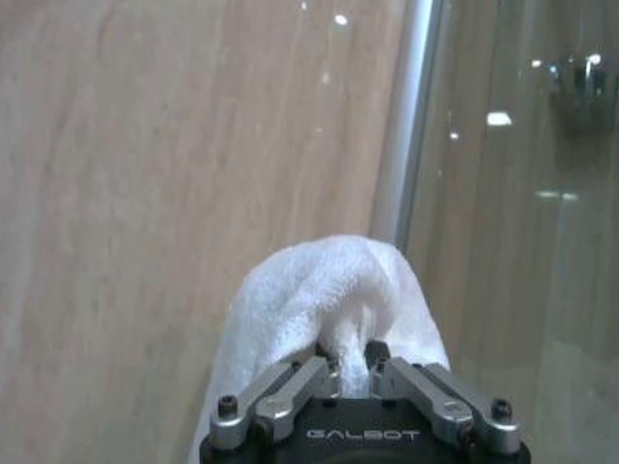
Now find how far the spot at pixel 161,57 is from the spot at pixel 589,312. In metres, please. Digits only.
0.441
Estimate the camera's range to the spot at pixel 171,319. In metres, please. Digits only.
0.365
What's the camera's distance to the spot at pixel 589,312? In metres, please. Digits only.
0.395
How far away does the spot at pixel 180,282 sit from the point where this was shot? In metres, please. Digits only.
0.369
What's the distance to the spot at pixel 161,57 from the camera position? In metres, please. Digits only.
0.345
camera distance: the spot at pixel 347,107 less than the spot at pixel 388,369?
no
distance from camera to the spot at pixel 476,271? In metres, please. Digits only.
0.470
